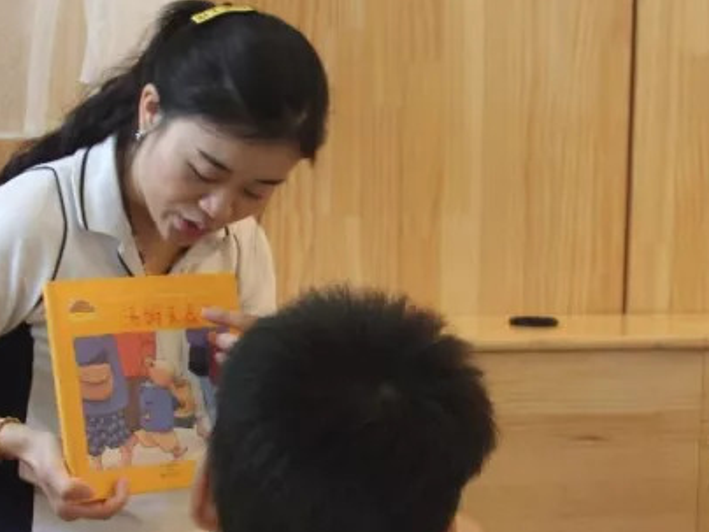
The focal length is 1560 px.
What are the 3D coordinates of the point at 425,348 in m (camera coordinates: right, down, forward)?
(0.05, 0.05, 1.01)

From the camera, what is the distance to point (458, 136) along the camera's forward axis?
297 cm

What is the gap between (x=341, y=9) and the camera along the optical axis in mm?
2897

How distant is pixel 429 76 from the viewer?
9.67ft

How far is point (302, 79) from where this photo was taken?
60.0 inches

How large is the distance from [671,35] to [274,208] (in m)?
0.85

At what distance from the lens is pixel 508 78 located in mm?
2975

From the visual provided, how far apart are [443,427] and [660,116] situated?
2.17 metres

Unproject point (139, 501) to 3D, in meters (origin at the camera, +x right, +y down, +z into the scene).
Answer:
(-0.22, 0.24, 1.62)

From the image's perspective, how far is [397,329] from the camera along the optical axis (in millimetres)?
1008

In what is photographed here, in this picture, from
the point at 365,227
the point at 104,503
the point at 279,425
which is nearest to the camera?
the point at 279,425

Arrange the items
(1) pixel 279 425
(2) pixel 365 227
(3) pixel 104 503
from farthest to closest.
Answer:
(2) pixel 365 227 → (3) pixel 104 503 → (1) pixel 279 425

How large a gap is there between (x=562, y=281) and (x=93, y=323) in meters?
1.64

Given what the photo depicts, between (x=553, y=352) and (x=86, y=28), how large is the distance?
3.08 feet

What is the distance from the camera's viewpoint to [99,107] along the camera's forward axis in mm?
1686

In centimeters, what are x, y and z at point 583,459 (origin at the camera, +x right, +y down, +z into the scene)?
(40, 34, 268)

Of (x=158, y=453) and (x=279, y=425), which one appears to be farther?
(x=158, y=453)

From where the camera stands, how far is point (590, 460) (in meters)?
2.69

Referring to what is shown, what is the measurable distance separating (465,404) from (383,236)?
196 centimetres

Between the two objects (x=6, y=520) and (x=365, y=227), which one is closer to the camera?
(x=6, y=520)

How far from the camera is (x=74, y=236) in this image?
5.29ft

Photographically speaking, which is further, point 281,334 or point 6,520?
point 6,520

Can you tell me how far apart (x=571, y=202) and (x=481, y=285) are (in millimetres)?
239
